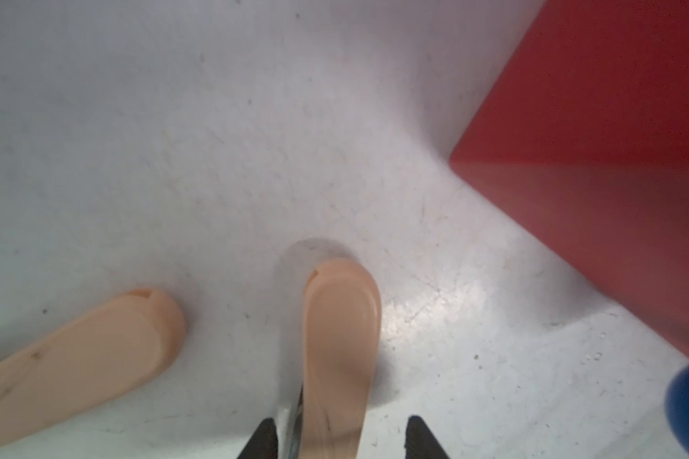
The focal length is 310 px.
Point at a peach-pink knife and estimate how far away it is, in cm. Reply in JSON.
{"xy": [343, 342], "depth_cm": 8.4}
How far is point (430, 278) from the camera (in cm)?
9.4
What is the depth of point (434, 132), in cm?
8.2
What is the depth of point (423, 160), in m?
0.083
